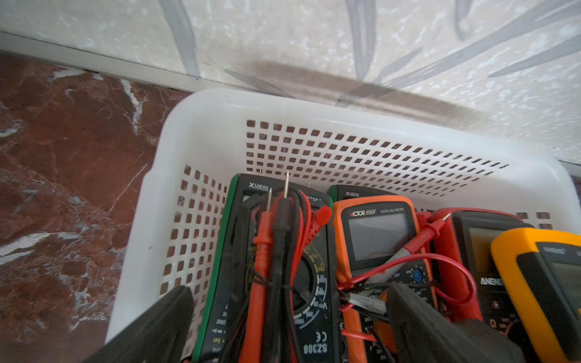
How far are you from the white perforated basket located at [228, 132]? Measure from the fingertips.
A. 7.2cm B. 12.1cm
B
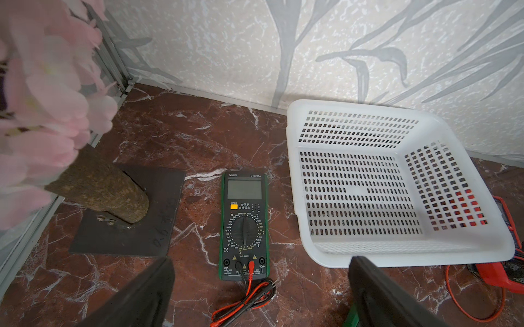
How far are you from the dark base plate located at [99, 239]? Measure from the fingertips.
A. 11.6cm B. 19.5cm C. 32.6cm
C
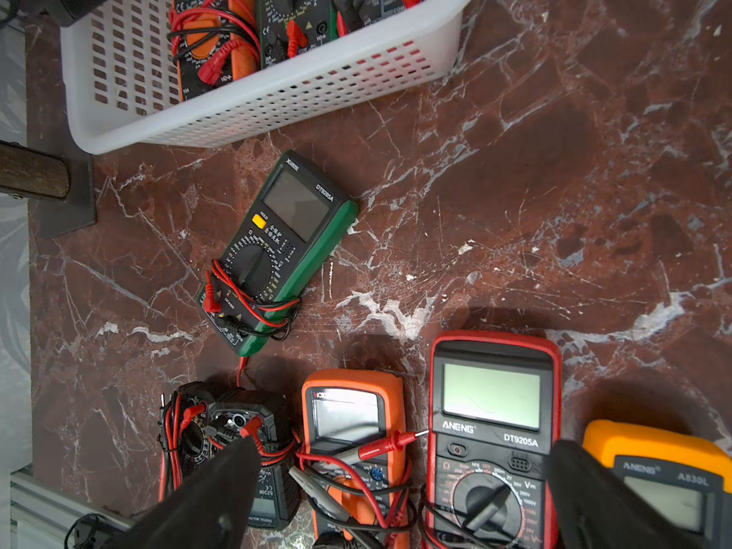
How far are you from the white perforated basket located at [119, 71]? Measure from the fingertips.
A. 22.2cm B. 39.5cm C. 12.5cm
B
